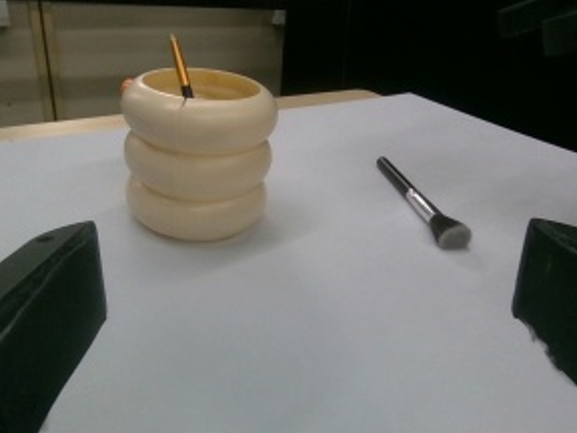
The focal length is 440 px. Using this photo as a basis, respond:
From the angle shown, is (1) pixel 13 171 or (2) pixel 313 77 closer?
(1) pixel 13 171

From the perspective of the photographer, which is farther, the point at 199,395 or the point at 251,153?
the point at 251,153

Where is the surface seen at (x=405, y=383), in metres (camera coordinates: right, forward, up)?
(0.059, 0.223, -0.084)

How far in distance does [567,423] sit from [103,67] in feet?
5.167

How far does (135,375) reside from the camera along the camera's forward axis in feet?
0.665

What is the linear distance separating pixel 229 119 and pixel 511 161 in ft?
1.309

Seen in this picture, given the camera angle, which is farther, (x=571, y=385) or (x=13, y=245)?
(x=13, y=245)

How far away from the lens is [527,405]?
0.224m

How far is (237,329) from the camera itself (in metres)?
0.237

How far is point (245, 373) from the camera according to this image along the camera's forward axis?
0.214m

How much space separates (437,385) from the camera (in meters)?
0.225

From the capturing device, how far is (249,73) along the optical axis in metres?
1.895

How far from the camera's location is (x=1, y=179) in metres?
0.334

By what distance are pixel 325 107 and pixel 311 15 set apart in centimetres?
95.8

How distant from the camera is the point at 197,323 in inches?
9.32

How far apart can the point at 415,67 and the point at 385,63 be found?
13.0 cm

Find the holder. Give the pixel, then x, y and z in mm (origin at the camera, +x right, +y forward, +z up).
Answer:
(199,153), at (-54, 261, 38)

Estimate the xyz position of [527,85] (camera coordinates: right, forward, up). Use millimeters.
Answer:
(553, 1026, 304)
